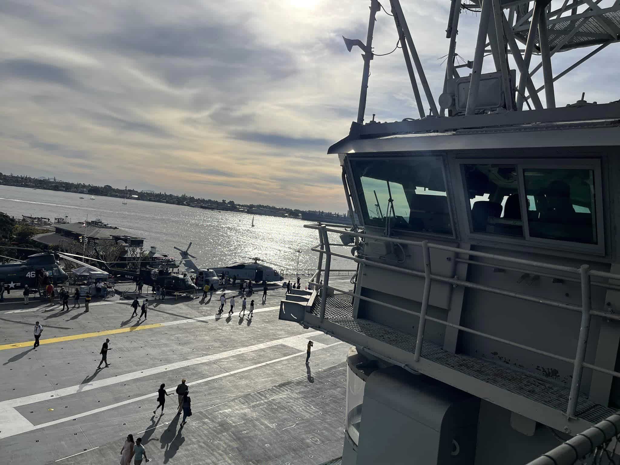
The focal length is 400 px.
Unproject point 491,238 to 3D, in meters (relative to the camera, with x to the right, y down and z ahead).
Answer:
(2.32, 0.08, 5.06)

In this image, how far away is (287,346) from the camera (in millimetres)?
26750

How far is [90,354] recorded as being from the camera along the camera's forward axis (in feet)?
72.0

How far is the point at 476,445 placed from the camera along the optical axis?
15.6 feet

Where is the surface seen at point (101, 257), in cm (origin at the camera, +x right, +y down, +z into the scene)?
(-2980, 358, 5688)

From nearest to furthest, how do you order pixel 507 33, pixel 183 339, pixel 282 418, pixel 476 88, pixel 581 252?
pixel 581 252
pixel 476 88
pixel 507 33
pixel 282 418
pixel 183 339

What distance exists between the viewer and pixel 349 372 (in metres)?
6.70

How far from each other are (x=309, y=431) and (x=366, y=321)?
1201 centimetres

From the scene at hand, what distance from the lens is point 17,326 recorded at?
971 inches

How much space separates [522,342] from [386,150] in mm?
3005

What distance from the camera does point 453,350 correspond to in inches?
202

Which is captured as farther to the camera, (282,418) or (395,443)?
(282,418)

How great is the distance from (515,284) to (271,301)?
37161 mm

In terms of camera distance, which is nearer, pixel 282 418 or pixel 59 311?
pixel 282 418

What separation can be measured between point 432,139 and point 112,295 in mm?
37649

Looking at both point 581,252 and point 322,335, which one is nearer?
point 581,252

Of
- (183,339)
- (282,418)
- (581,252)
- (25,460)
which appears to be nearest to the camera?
(581,252)

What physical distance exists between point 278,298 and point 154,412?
2614 centimetres

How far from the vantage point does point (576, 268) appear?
3.40 m

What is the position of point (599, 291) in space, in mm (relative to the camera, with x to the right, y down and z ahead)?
(3028, 615, 4148)

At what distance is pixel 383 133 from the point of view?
618 centimetres

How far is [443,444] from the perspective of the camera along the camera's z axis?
4414 millimetres

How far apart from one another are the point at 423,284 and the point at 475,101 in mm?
2989
